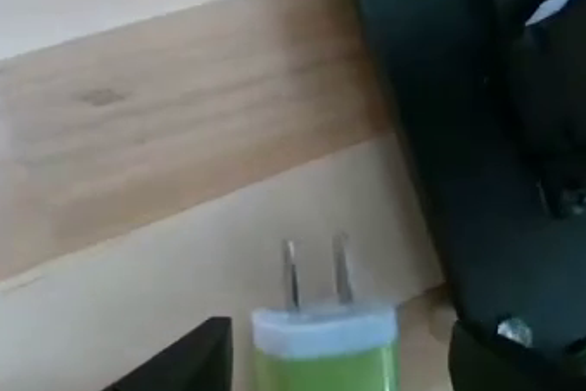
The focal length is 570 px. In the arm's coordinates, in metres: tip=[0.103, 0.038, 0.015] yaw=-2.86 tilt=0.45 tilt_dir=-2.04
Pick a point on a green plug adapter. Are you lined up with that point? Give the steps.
Green plug adapter: at (327, 345)
Spot straight below the gripper: (317, 329)
Gap right in the picture ≈ 0.002 m
Gap up in the picture ≈ -0.004 m
Picture right, in the arm's axes = (cos(yaw), sin(yaw)) = (cos(-2.86), sin(-2.86)) = (-0.961, -0.278)
Picture up, in the arm's axes = (-sin(yaw), cos(yaw)) = (0.278, -0.961)
Move = gap right × picture right + gap up × picture up = 0.002 × (-0.961, -0.278) + (-0.004) × (0.278, -0.961) = (-0.003, 0.003) m
Goal = tip + move = (0.103, 0.038) + (-0.003, 0.003) = (0.100, 0.041) m
Length of the move = √((-0.003)² + 0.003²) = 0.004 m
Lined up (within 0.02 m)? 0.004 < 0.02, so yes
